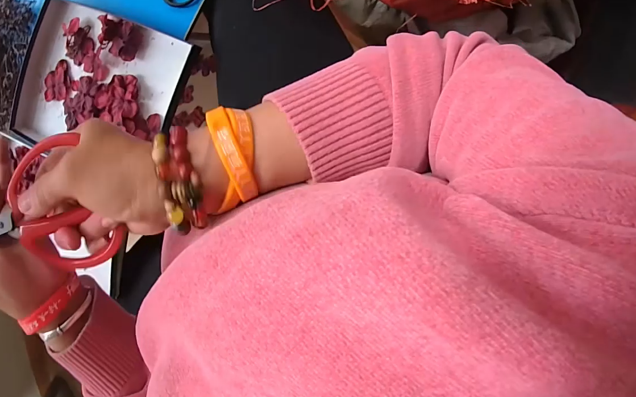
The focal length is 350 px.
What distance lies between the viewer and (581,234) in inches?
3.59

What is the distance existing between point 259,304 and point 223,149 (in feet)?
0.304

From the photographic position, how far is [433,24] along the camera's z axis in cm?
60.5

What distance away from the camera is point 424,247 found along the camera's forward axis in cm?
9.9

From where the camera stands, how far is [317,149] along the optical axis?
19.8 centimetres

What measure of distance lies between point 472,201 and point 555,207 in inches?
1.24

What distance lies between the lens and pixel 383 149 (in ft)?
0.706

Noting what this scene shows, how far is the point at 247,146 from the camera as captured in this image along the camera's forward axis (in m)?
0.190

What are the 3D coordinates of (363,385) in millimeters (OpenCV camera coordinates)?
(12, 60, 99)

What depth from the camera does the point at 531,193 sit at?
10.8 centimetres

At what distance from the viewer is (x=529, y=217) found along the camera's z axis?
11.1 cm

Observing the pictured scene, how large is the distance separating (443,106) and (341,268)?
129 millimetres

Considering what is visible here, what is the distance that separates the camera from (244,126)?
0.191m

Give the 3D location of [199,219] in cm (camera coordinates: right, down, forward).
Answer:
(-7.0, 1.2, 19.7)

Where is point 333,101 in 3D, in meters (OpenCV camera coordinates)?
(0.008, -0.056, 0.199)
